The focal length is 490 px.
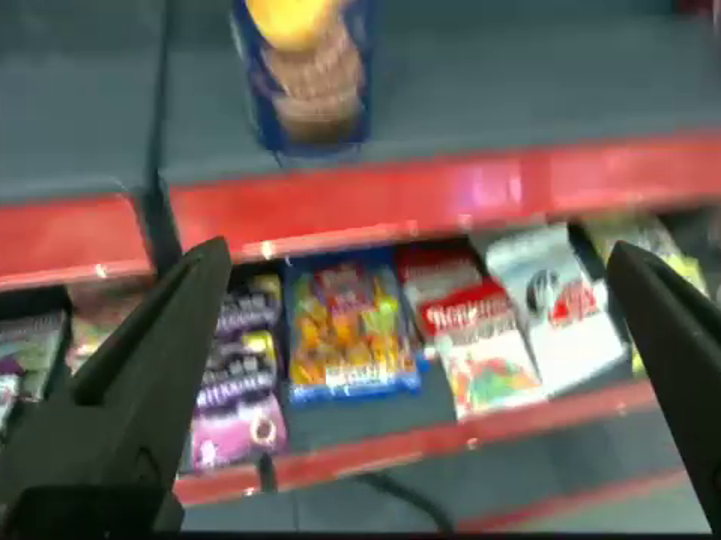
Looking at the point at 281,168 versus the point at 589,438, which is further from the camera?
the point at 589,438

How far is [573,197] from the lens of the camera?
0.951 ft

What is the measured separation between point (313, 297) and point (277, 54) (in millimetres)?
472

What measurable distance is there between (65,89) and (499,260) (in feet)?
1.782

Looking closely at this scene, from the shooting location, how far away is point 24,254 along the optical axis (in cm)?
25.6

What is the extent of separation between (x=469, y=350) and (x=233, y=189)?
0.454m

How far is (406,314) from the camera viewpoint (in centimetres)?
67.6

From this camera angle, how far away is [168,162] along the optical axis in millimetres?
265

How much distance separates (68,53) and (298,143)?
0.208 m

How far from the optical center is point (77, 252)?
0.259 meters

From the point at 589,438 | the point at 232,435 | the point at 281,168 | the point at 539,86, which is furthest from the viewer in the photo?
the point at 589,438

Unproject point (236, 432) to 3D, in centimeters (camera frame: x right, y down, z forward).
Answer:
(-14.4, 19.0, 58.1)

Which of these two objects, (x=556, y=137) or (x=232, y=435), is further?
(x=232, y=435)

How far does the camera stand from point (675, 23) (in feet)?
1.289

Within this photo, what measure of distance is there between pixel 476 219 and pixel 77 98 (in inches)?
9.93

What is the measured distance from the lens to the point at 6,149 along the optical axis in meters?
0.276

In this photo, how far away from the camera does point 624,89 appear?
1.054ft

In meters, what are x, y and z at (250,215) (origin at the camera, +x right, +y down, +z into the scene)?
(-0.058, -0.028, 0.264)

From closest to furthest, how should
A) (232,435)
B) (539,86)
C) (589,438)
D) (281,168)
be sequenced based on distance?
(281,168) < (539,86) < (232,435) < (589,438)

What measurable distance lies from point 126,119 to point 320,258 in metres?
0.432

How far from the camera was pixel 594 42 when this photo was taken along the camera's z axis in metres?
0.367

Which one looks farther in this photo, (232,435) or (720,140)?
(232,435)

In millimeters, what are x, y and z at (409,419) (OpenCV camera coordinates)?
(60, 184, 606)
